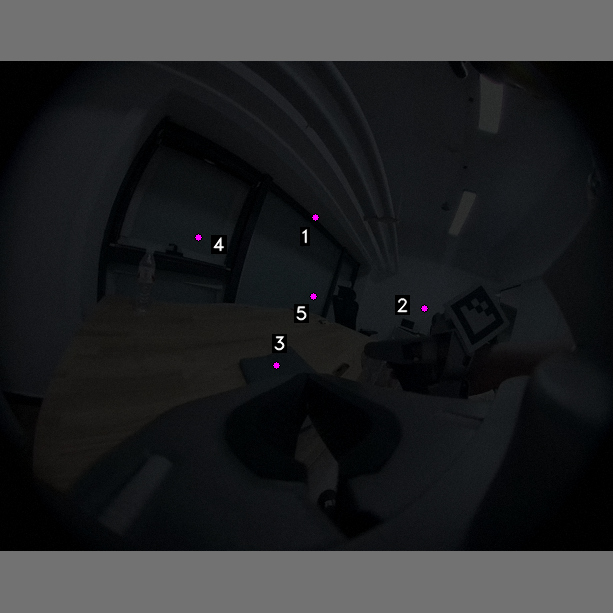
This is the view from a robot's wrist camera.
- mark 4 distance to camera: 0.85 m
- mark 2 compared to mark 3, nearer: mark 3
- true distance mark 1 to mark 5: 1.12 m
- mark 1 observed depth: 1.62 m
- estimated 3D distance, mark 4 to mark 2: 4.48 m
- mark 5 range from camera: 2.21 m
